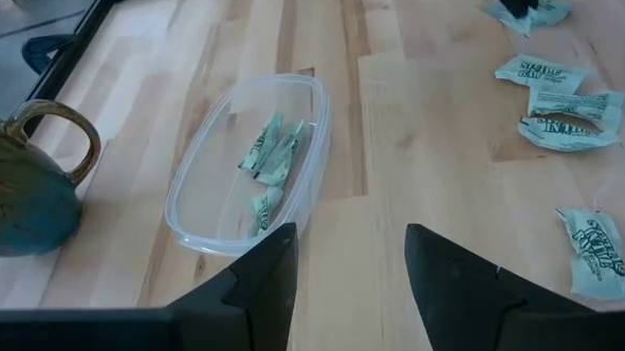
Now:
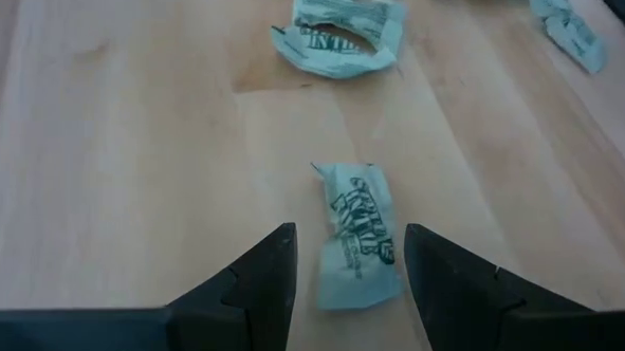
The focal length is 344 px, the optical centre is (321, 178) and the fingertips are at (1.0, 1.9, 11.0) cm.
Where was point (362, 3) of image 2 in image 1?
[585, 97]
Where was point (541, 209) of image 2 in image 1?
out of view
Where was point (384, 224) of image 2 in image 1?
[615, 251]
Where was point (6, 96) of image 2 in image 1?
[368, 167]
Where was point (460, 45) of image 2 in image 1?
out of view
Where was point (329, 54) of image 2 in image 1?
[561, 136]
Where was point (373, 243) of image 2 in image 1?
[609, 261]
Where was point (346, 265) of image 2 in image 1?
[590, 272]
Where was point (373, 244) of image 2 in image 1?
[609, 262]
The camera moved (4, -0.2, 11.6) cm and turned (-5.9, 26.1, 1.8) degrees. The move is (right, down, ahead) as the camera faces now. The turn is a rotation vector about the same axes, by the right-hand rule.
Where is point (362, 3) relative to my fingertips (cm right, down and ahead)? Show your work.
Same point in image 1: (585, 97)
Lens distortion: small
Without the rotation = (585, 97) rotated by (5.9, -26.1, -1.8) degrees = (391, 73)
Parallax in y = 73 - 3 = 70 px
Pixels from centre = 73 - 178 = -105 px
Depth = (focal length * move down - pixels from centre * move ahead) / parallax = (344 * (-0.2) - (-105) * 11.6) / 70 = (-68.8 - (-1218)) / 70 = 1149.2 / 70 = 16.4 cm
Right of the camera = (x - centre x) * depth / focal length = (362 - 321) * 16.4 / 344 = 2.0 cm
Down from the camera = (y - centre y) * depth / focal length = (3 - 178) * 16.4 / 344 = -8.3 cm
From the fingertips = (right, down, depth) - fingertips = (2.0, -8.3, 16.4) - (1.0, 1.9, 11.0) = (1.0, -10.2, 5.4) cm
Would closing now pinch that exact spot? no
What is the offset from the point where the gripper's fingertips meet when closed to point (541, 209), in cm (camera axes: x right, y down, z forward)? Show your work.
Same point in image 1: out of view, so can't triangulate
Depth ~ 13.9 cm
Right of the camera = (x - centre x) * depth / focal length = (541 - 321) * 13.9 / 344 = 8.9 cm
Down from the camera = (y - centre y) * depth / focal length = (209 - 178) * 13.9 / 344 = 1.3 cm
From the fingertips = (right, down, depth) - fingertips = (8.9, 1.3, 13.9) - (1.0, 1.9, 11.0) = (7.9, -0.6, 2.9) cm
Would closing now pinch that exact spot? no
